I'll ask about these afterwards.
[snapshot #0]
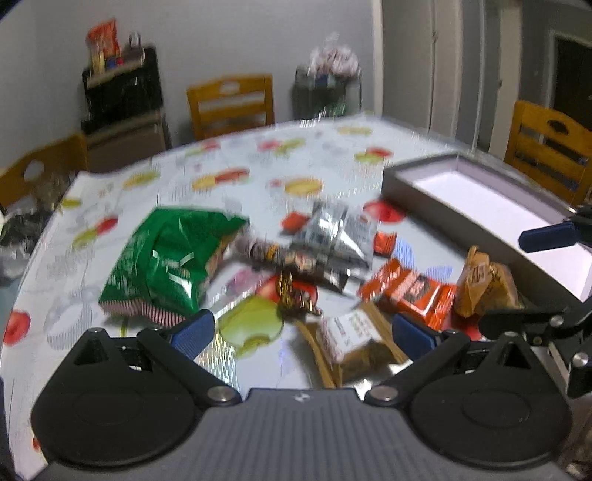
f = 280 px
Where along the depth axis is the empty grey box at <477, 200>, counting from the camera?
About 34.4 centimetres
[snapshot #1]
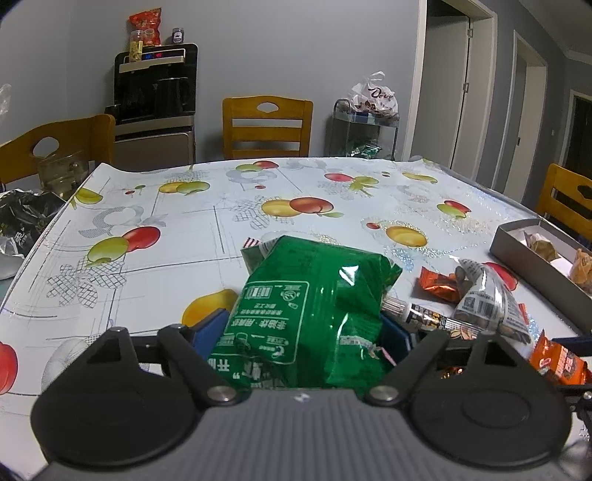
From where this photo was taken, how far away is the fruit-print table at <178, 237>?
About 28.8 centimetres
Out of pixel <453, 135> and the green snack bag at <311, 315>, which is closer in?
The green snack bag at <311, 315>
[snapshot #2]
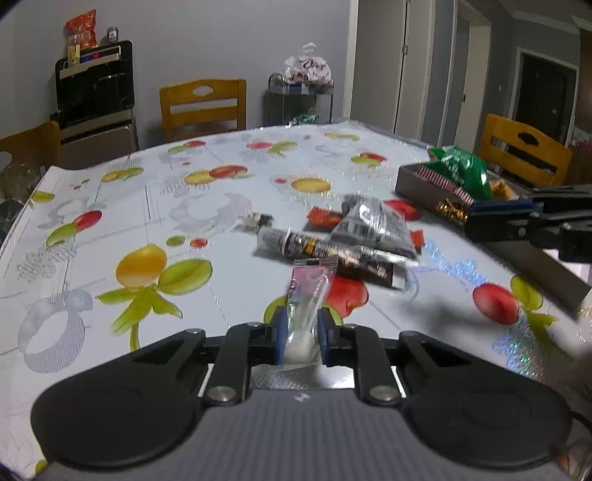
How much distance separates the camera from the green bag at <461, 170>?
About 28.0 centimetres
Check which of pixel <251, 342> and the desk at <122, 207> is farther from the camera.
The desk at <122, 207>
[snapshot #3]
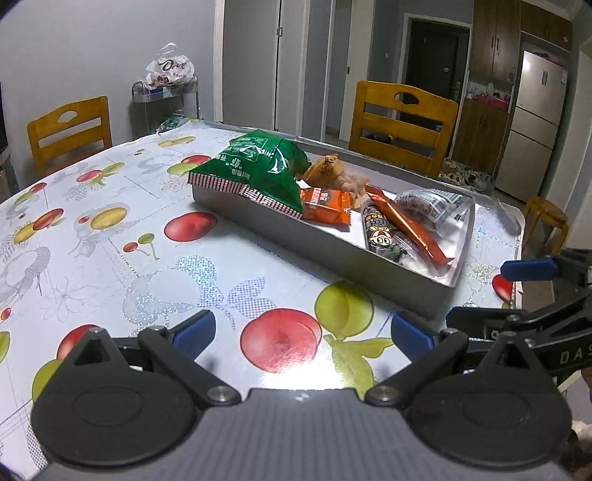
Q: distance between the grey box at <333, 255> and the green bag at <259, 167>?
About 10.8 centimetres
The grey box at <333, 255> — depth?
About 22.4 centimetres
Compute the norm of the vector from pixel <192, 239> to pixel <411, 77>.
About 412.8 centimetres
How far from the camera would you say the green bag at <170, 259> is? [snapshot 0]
About 19.8 centimetres
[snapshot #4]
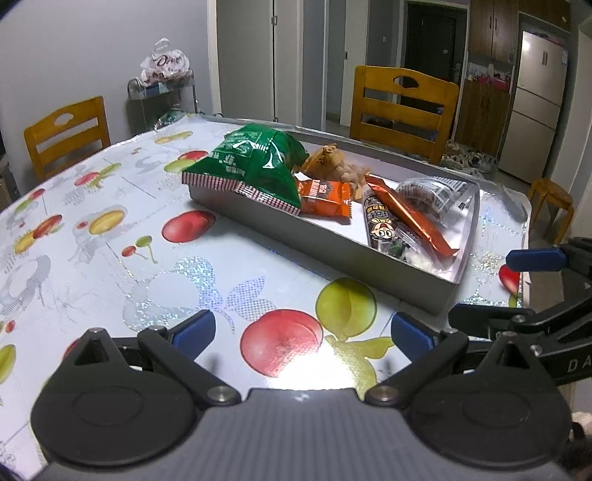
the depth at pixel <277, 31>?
About 187.4 centimetres
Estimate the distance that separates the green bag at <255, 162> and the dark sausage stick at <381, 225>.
About 12.8 centimetres
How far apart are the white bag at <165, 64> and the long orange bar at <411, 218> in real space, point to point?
About 136.7 centimetres
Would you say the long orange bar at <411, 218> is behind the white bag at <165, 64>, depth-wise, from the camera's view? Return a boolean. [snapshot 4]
False
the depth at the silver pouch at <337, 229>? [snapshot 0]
About 24.8 centimetres
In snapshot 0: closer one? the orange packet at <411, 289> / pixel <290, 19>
The orange packet at <411, 289>
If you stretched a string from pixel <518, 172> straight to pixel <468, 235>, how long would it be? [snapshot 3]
About 315.9 centimetres
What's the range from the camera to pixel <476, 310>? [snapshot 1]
About 17.3 centimetres
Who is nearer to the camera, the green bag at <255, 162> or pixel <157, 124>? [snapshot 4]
The green bag at <255, 162>
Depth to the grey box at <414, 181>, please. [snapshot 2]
About 33.9 centimetres
